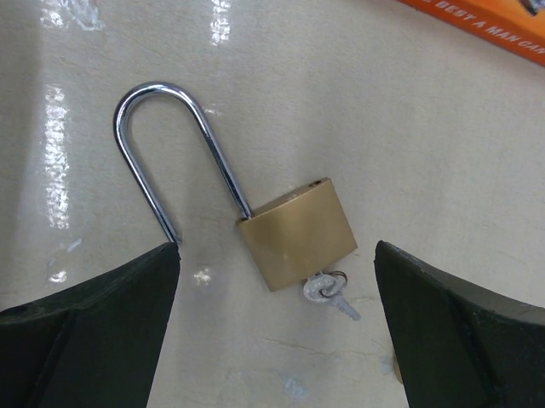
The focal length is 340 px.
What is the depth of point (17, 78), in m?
0.151
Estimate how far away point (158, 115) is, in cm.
16.8
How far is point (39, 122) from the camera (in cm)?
15.6
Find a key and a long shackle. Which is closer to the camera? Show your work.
Key: at (331, 293), depth ≈ 20.2 cm
Long shackle: at (124, 143), depth ≈ 16.5 cm
Comparison: 16.5 < 20.2
Closer to the camera: long shackle
